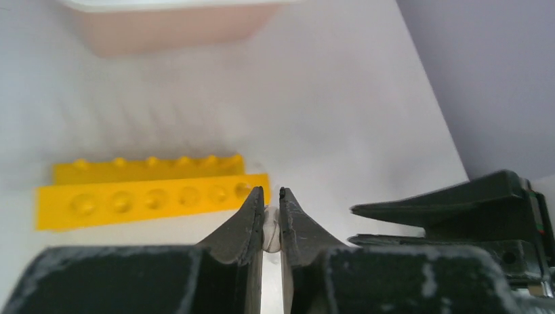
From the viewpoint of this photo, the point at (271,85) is 495 mm away.
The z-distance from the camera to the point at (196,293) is 34 mm.
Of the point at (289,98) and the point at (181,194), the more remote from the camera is the point at (289,98).
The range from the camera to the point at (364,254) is 33 mm.
